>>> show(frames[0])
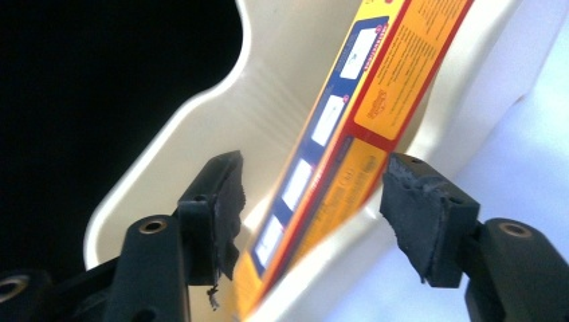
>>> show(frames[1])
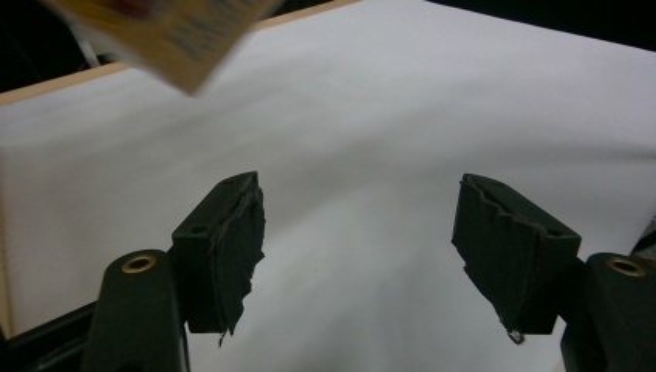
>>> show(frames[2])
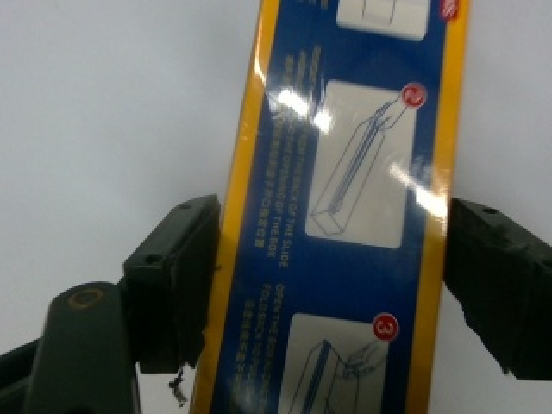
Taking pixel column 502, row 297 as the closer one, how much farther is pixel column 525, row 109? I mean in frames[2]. 7.4 cm
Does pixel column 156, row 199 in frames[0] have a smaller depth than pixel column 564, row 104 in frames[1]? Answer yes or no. yes
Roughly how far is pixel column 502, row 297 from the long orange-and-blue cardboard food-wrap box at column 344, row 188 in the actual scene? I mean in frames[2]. 3.8 cm
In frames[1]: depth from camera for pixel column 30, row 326 17.7 cm
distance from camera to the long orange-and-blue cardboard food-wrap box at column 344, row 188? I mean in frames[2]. 7.6 cm
